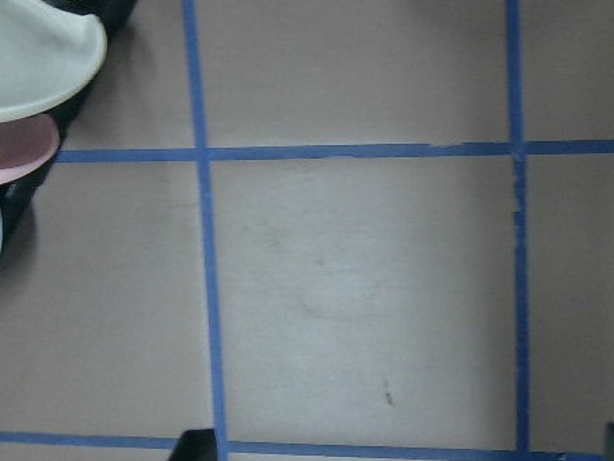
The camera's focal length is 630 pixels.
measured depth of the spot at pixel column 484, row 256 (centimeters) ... 47
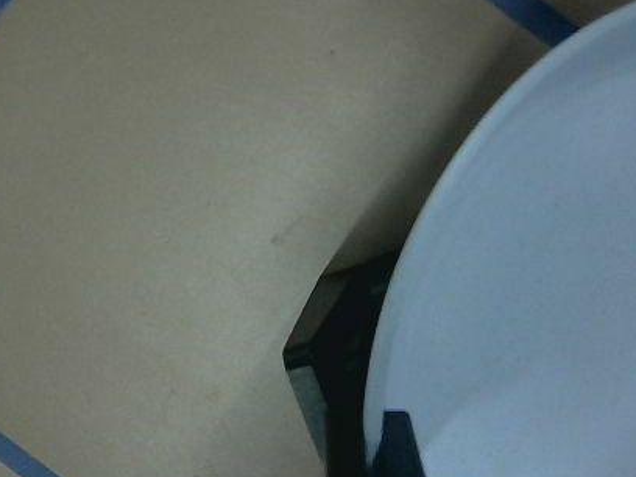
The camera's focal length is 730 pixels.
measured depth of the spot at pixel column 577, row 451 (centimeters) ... 20
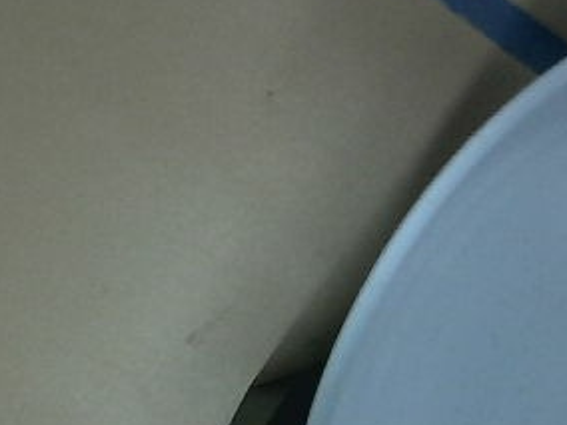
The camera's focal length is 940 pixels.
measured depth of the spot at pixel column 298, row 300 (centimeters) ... 24
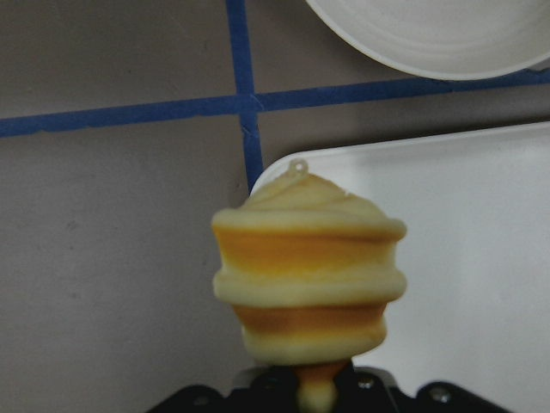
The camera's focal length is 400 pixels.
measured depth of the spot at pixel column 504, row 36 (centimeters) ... 21
